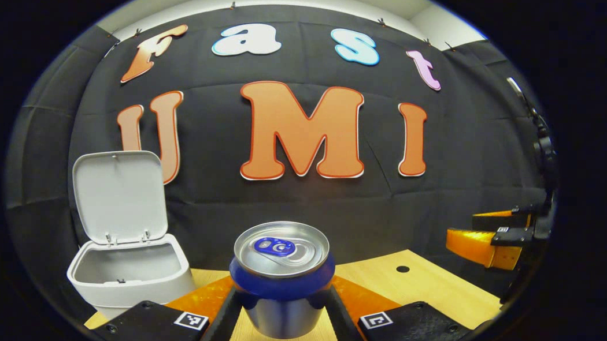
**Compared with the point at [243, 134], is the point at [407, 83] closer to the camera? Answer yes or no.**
no

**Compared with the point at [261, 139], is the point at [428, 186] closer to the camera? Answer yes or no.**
no

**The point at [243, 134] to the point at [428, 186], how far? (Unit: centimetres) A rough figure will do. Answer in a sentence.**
Taking depth into account, the point at [243, 134] and the point at [428, 186] are 76 cm apart.

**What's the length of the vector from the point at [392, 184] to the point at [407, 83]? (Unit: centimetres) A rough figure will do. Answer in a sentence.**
The vector from the point at [392, 184] to the point at [407, 83] has a length of 49 cm.

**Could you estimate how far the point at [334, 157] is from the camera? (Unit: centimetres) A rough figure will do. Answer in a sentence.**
Measured from the camera, the point at [334, 157] is 56 cm away.

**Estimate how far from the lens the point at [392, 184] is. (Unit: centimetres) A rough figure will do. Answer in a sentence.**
In this image, the depth of the point at [392, 184] is roughly 63 cm.

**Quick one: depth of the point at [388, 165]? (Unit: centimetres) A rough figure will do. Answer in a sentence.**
The range from the camera to the point at [388, 165] is 61 cm.

